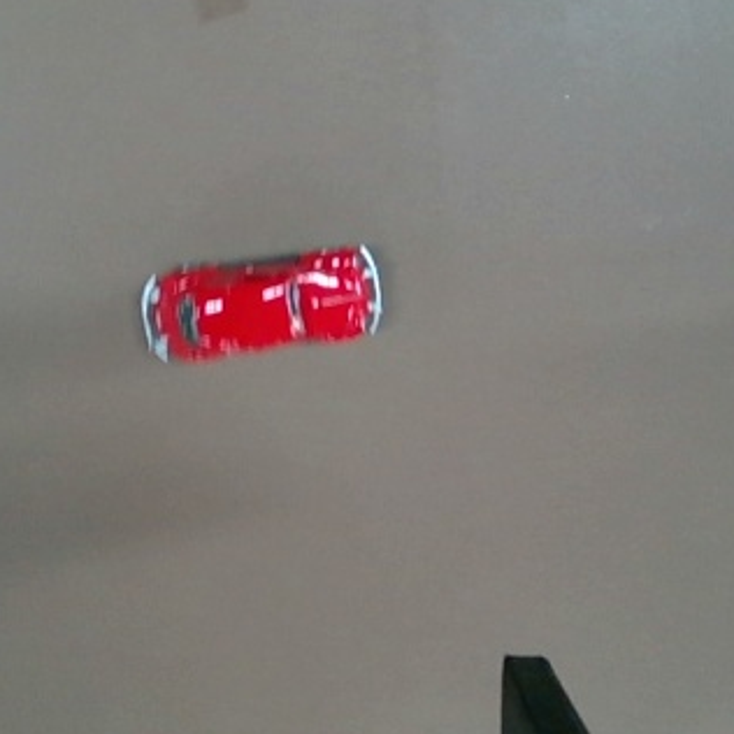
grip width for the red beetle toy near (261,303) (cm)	4
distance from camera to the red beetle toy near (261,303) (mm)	427
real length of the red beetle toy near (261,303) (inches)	5
